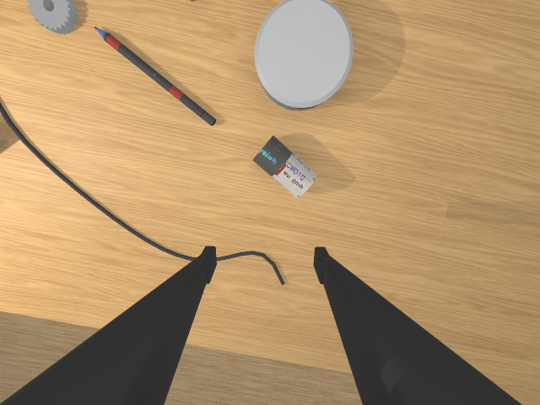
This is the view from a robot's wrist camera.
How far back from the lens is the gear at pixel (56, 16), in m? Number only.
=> 0.209
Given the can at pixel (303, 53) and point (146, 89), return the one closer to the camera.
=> can at pixel (303, 53)
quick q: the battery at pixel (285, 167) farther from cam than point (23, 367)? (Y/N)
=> N
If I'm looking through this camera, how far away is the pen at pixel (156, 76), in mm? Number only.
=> 223
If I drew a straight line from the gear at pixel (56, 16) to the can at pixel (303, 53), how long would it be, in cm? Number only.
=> 23.1
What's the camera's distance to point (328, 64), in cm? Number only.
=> 19.4
